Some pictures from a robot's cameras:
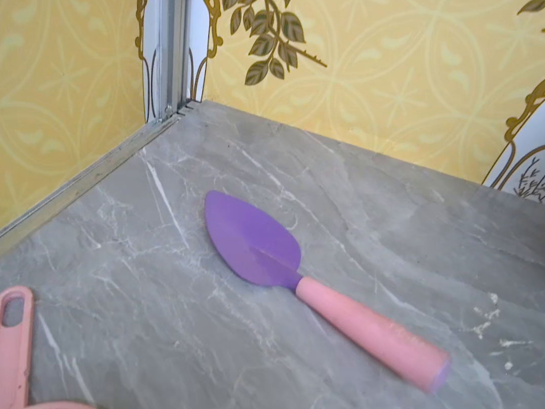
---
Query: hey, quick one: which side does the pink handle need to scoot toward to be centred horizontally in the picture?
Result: left
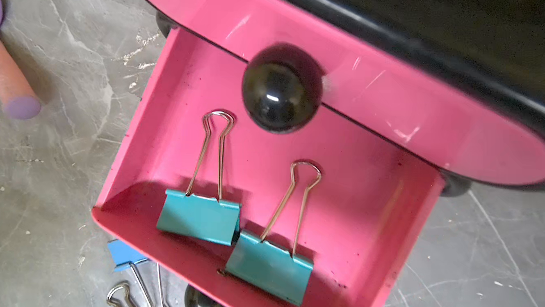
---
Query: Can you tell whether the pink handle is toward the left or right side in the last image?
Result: left
